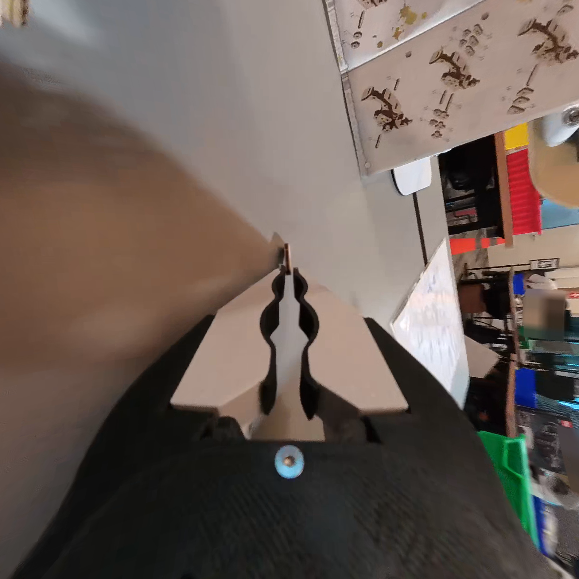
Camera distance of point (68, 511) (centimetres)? Approximately 4.6 centimetres.
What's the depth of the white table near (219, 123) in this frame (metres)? It's roughly 0.130 metres from the lens.
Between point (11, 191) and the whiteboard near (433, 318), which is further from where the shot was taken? The whiteboard near (433, 318) is the more distant one.
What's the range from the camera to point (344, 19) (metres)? Roughly 0.204 metres from the viewpoint.
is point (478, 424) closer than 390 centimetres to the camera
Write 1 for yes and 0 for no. 1
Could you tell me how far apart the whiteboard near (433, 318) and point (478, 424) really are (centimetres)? ~228.1 centimetres
